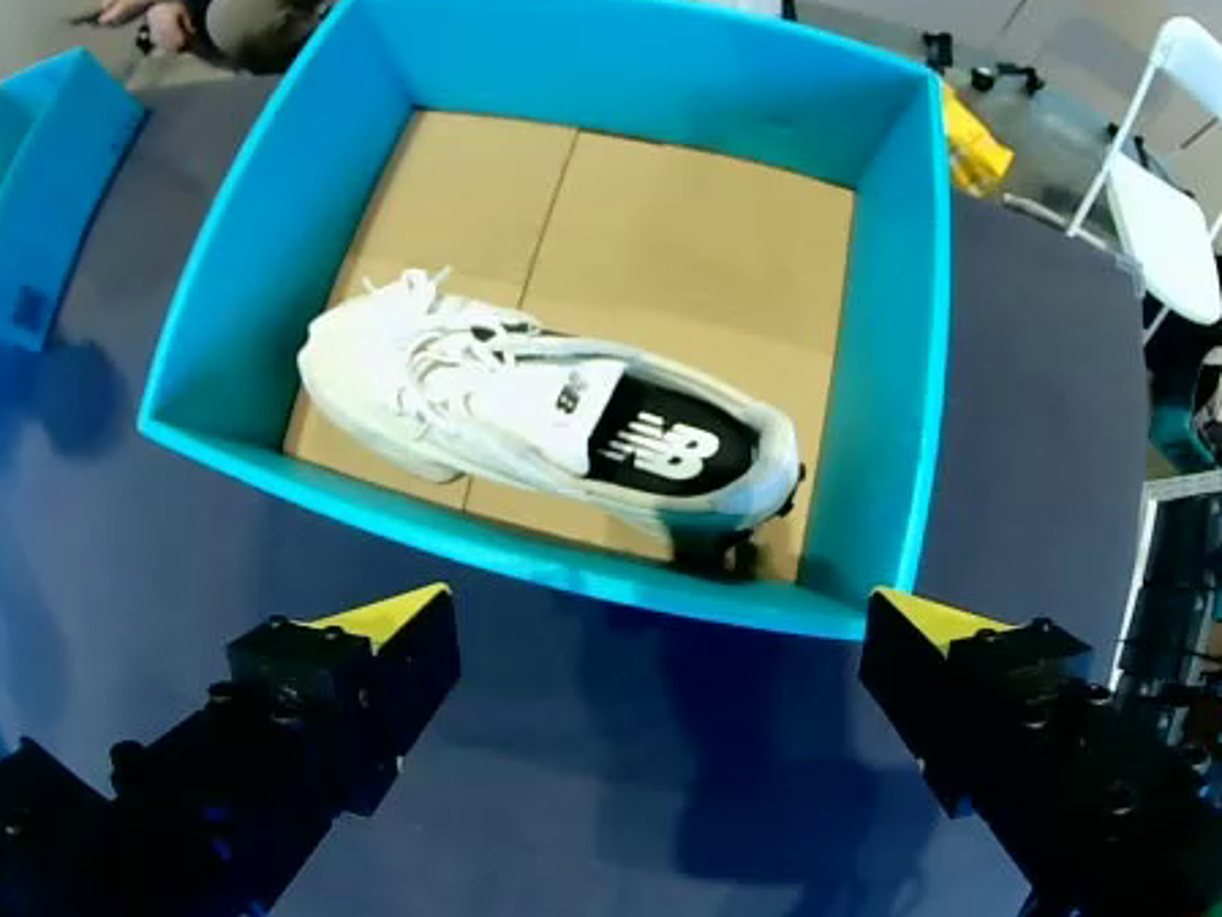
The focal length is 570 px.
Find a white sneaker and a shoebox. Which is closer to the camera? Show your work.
White sneaker: pixel (450, 385), depth ≈ 25.9 cm
Shoebox: pixel (747, 221), depth ≈ 38.6 cm
Comparison: 25.9 < 38.6
Closer to the camera: white sneaker
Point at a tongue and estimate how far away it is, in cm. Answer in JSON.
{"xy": [548, 401], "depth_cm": 24.3}
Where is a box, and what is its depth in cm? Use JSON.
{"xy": [790, 99], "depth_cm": 32.2}
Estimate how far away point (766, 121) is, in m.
0.35
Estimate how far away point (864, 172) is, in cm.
37.3
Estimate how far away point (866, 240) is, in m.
0.35
